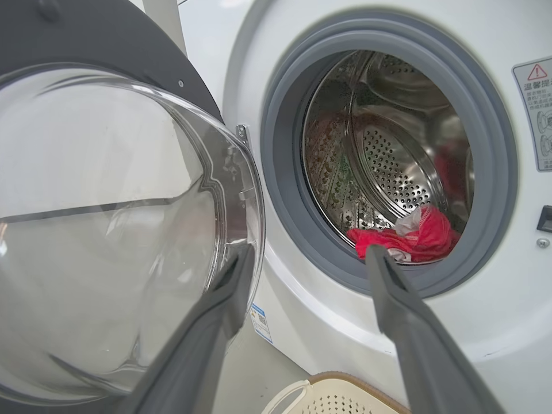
[request] Is the drum located at (393, 173) at less than 1 m from the camera?
[reply] Yes
[request] In this image, which is closer: point (241, 84) or point (276, 83)?
[reply] point (276, 83)
[request] Find out if point (217, 301) is farther than 0.041 m from the camera
[reply] Yes
[request] Order point (380, 150) and point (268, 126) by distance to the camera: which is closest?
[reply] point (268, 126)
[request] Note to self: check how much farther point (236, 25) is from the camera than point (414, 379). In metres, please.
[reply] 0.331
